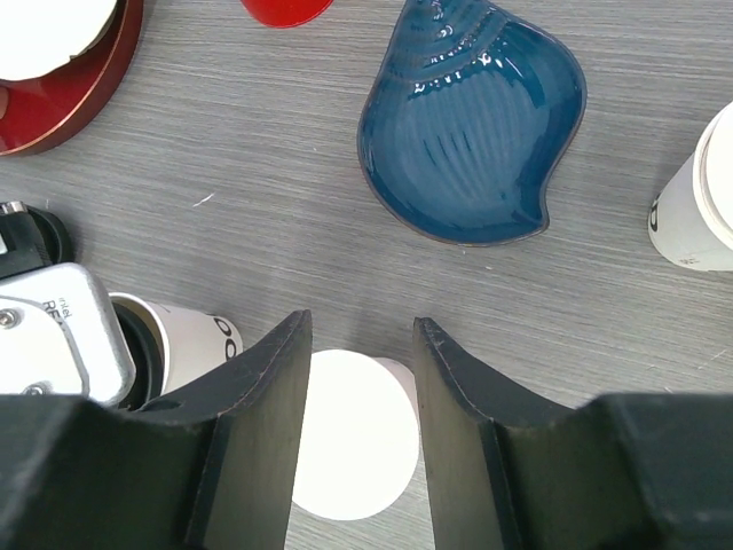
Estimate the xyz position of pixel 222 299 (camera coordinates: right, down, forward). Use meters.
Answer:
(-0.126, 0.022, 0.389)

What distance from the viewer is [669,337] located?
0.297m

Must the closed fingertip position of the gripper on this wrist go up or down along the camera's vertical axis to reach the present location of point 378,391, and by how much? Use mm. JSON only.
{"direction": "down", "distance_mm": 43}

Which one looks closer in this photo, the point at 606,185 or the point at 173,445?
the point at 173,445

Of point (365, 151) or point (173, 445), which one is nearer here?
point (173, 445)

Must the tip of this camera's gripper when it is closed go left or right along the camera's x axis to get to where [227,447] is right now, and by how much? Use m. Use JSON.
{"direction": "left", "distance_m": 0.017}

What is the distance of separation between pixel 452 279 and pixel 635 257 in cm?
12.5

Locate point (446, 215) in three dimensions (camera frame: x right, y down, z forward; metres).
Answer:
(0.056, -0.042, 0.324)

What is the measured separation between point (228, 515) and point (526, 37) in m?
0.346

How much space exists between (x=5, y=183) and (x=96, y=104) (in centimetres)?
14.4

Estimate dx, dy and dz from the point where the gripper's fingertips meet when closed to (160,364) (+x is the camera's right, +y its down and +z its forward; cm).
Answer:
(-12.3, 3.7, 12.1)

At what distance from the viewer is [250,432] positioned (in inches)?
2.93

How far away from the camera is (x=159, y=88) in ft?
1.412

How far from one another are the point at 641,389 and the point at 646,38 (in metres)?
0.248

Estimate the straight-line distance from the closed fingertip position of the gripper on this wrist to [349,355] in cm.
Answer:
9.6

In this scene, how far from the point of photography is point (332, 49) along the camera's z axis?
38.5 centimetres

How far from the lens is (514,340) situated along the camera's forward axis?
0.323 meters

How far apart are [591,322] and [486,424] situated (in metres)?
0.286

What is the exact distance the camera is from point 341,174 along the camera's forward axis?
37.1 centimetres

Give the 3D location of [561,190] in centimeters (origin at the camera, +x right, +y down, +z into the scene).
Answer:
(14.0, -6.1, 32.4)

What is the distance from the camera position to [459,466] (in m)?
0.075

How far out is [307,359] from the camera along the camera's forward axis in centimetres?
14.4

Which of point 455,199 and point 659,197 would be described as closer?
point 659,197

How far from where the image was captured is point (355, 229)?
363 mm

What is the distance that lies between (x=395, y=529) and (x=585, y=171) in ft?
0.977

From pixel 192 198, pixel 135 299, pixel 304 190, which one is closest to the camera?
pixel 135 299

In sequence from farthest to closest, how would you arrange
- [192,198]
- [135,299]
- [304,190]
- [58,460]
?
[192,198] > [304,190] > [135,299] > [58,460]
